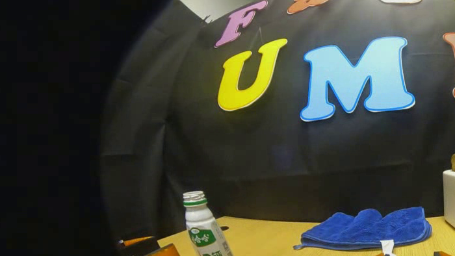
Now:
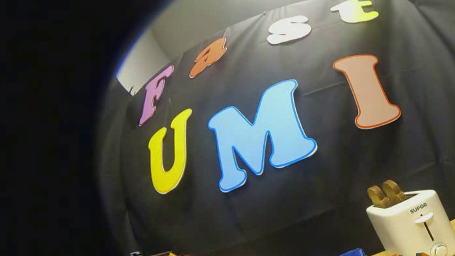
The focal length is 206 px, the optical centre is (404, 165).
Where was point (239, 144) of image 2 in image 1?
[335, 80]
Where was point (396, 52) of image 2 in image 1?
out of view
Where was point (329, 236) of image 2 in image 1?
[394, 189]
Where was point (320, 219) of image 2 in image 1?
[392, 171]
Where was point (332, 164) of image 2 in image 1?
[421, 122]
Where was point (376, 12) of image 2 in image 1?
out of view
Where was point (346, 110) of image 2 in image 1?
[446, 79]
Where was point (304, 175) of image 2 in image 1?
[393, 125]
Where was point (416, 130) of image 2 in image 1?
out of view
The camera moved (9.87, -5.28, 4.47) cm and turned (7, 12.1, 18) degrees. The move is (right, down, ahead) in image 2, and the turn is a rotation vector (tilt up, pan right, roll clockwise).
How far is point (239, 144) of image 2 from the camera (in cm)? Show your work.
In image 1: (335, 80)
Lens distortion: too large to triangulate
Depth by eye ≈ 46.8 cm
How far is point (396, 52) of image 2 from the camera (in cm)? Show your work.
In image 1: out of view, so can't triangulate
Depth by eye ≈ 72.6 cm
